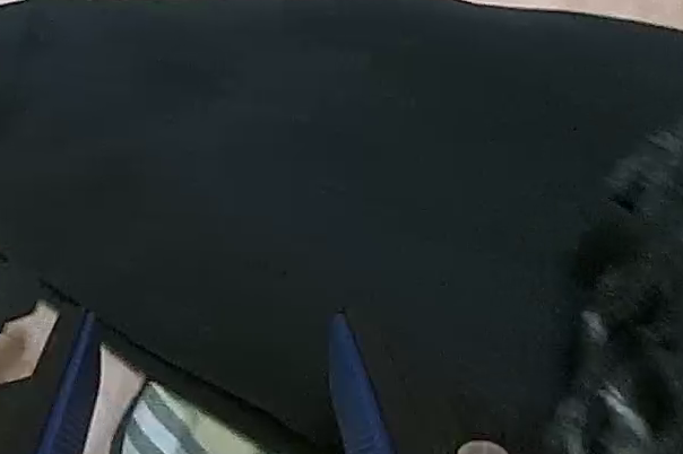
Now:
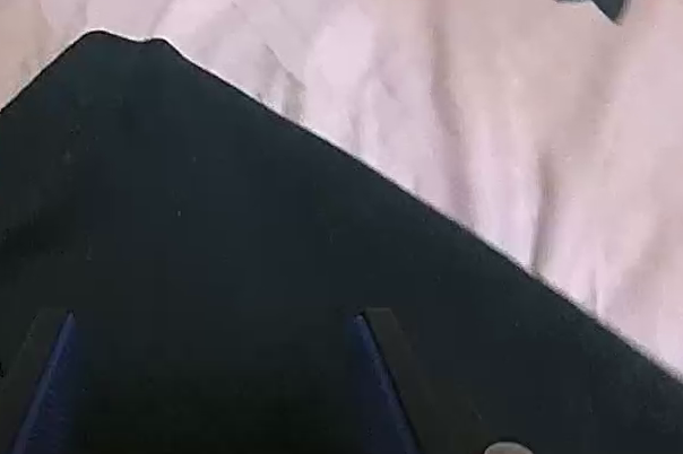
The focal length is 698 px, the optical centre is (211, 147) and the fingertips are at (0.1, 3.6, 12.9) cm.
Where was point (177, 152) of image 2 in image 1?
[67, 52]
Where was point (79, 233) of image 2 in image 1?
[14, 124]
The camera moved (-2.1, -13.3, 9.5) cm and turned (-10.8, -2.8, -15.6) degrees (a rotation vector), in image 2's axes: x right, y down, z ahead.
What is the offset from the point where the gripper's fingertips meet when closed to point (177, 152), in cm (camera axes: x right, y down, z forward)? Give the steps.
Match in image 1: (67, 52)
Lens distortion: small
With the camera's turn undone = (67, 52) rotated by (10.8, 2.8, 15.6) degrees = (146, -117)
Disparity in y = -117 − 152 = -269 px
Pixels from centre = -117 − 147 = -264 px
Depth = (focal length × move down − pixels from centre × move ahead) / disparity = (698 × (-13.3) − (-264) × 9.5) / (-269) = (-9283.4 − (-2508)) / (-269) = -6775.4 / (-269) = 25.2 cm
Right of the camera = (x − centre x) × depth / focal length = (177 − 211) × 25.2 / 698 = -1.2 cm
Down from the camera = (y − centre y) × depth / focal length = (152 − 147) × 25.2 / 698 = 0.2 cm
From the fingertips = (right, down, depth) − fingertips = (-1.2, 0.2, 25.2) − (0.1, 3.6, 12.9) = (-1.3, -3.4, 12.3) cm
Between the fingers? no
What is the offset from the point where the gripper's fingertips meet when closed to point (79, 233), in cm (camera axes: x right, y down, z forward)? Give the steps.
Match in image 1: (14, 124)
Lens distortion: small
With the camera's turn undone = (14, 124) rotated by (10.8, 2.8, 15.6) degrees = (76, -57)
Disparity in y = -57 − 233 = -290 px
Pixels from centre = -57 − 147 = -204 px
Depth = (focal length × move down − pixels from centre × move ahead) / disparity = (698 × (-13.3) − (-204) × 9.5) / (-290) = (-9283.4 − (-1938)) / (-290) = -7345.4 / (-290) = 25.3 cm
Right of the camera = (x − centre x) × depth / focal length = (79 − 211) × 25.3 / 698 = -4.8 cm
Down from the camera = (y − centre y) × depth / focal length = (233 − 147) × 25.3 / 698 = 3.1 cm
From the fingertips = (right, down, depth) − fingertips = (-4.8, 3.1, 25.3) − (0.1, 3.6, 12.9) = (-4.9, -0.5, 12.4) cm
Between the fingers? no
